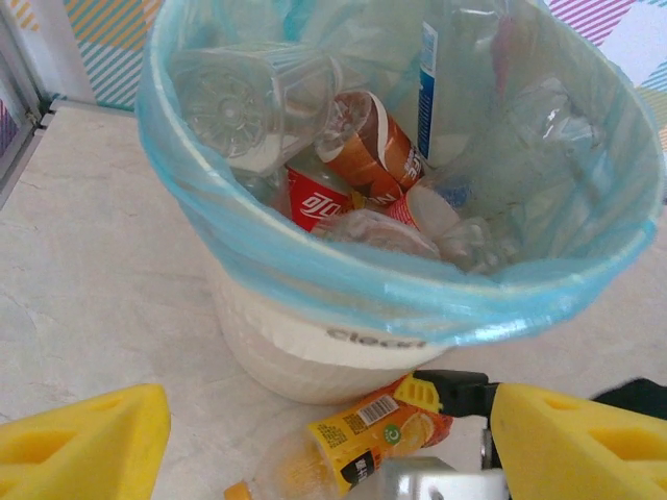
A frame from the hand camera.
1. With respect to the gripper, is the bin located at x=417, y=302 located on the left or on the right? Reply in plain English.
With respect to the fingers, the bin located at x=417, y=302 is located on the right.
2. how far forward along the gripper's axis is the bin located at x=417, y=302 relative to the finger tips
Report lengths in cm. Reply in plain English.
Moving straight along its axis, the tool tip reaches the level of the bin located at x=417, y=302 after 4.6 centimetres.
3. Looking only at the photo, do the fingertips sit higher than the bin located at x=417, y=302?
No.
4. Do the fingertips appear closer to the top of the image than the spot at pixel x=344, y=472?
Yes.
